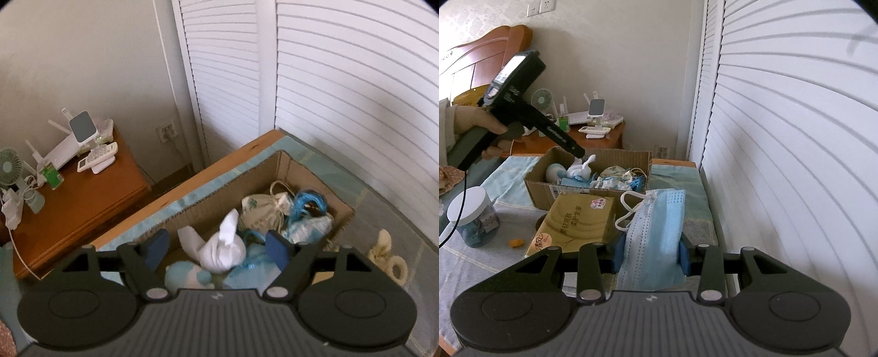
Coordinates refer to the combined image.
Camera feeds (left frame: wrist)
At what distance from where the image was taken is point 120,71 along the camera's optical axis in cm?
59.0

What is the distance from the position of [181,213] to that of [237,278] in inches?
3.66

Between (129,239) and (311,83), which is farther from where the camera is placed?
(311,83)

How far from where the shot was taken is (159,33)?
574 mm

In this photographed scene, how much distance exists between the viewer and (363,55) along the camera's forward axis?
0.190m

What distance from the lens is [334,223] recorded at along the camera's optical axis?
232mm

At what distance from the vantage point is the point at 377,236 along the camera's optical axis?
226mm

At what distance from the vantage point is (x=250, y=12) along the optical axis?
32.1 centimetres

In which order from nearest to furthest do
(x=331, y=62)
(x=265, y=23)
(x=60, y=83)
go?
1. (x=331, y=62)
2. (x=265, y=23)
3. (x=60, y=83)

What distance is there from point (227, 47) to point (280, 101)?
0.756 feet

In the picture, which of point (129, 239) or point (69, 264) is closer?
point (69, 264)

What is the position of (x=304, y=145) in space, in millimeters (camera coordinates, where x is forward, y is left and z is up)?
(405, -187, 84)

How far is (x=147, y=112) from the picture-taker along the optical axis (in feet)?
2.489

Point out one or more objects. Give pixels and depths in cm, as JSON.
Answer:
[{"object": "printed drawstring pouch", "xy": [265, 213], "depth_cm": 24.6}, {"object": "cardboard box", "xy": [285, 168], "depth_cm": 27.5}]

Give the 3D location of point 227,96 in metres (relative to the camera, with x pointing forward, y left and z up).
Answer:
(0.596, -0.032, 0.275)

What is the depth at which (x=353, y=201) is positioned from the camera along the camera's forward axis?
0.896ft

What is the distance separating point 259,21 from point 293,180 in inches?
12.01

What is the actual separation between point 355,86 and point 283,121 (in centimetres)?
19.7
